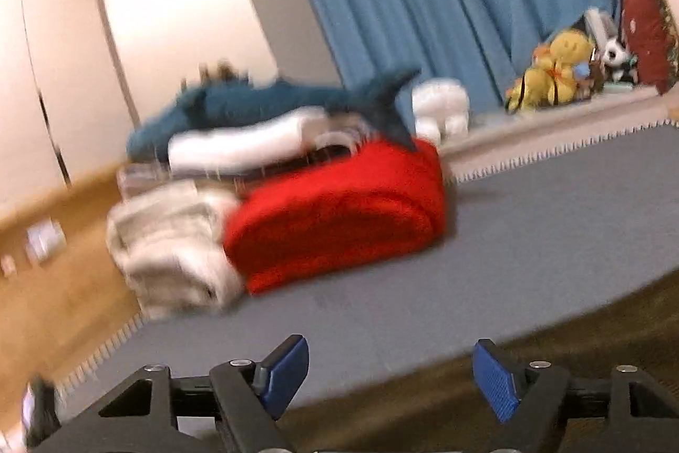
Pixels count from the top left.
which way should the blue shark plush at column 224, row 104 move sideways to be horizontally centered in the image? choose one please.
1. left 2. right
2
If the robot picked up the blue shark plush at column 224, row 104, which horizontal direction would it need to carry it to reach the white plush at column 440, row 102?
1. right 2. left
1
